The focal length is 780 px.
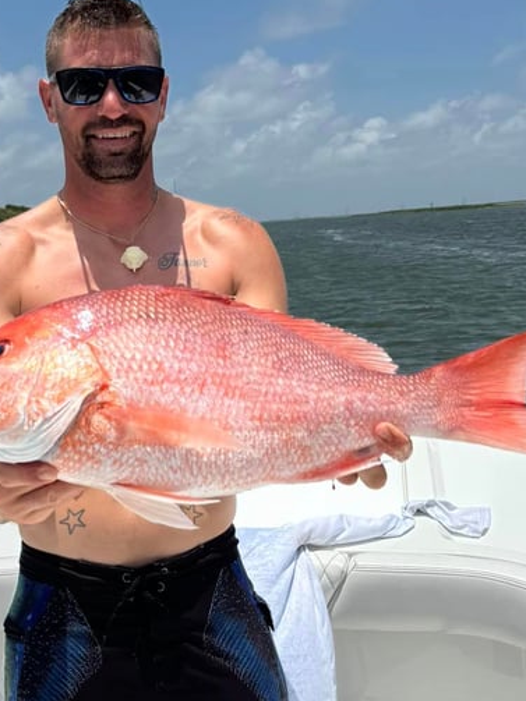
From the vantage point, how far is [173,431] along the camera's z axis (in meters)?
1.71

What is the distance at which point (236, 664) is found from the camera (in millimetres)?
2069

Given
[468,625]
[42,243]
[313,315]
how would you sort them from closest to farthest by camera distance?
[42,243] → [468,625] → [313,315]

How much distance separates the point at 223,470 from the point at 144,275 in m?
0.85

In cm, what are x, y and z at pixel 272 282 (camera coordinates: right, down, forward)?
(3, -21, 247)

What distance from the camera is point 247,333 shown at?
1.85 m

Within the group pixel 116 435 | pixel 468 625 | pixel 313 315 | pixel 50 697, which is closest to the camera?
pixel 116 435

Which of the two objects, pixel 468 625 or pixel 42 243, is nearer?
pixel 42 243

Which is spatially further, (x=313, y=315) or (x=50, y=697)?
(x=313, y=315)

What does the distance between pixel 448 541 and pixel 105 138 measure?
204 cm

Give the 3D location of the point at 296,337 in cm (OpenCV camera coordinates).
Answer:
(8, -3, 191)

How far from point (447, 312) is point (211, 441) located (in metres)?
20.8

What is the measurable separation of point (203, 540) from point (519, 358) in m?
0.95

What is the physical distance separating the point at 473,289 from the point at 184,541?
2578 centimetres

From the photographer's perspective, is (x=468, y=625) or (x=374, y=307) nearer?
(x=468, y=625)

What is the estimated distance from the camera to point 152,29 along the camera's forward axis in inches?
90.8

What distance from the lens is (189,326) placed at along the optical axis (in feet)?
5.85

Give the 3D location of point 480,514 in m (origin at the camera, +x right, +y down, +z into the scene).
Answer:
(0.88, 0.67, 3.30)

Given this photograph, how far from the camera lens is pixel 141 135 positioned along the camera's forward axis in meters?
2.27

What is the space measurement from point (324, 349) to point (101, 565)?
831mm

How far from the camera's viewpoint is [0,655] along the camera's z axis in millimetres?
3136

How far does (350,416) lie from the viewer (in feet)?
6.19

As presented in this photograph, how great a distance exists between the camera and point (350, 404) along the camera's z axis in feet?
6.19
